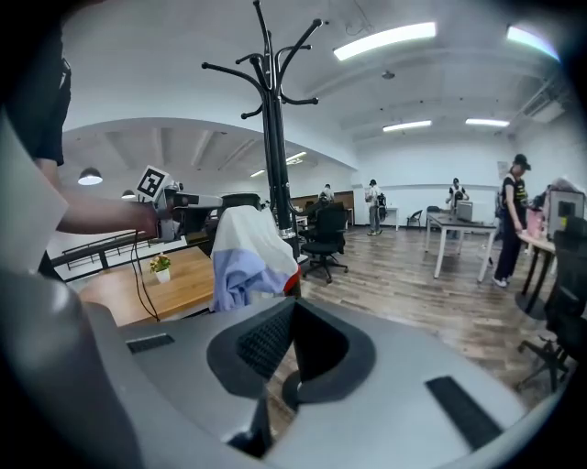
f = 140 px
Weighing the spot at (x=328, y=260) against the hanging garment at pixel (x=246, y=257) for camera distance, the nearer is the hanging garment at pixel (x=246, y=257).
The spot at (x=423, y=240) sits 2.65 meters from the camera.
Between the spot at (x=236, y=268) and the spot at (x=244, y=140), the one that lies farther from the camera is the spot at (x=244, y=140).
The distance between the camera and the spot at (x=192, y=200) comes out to 0.24 meters.
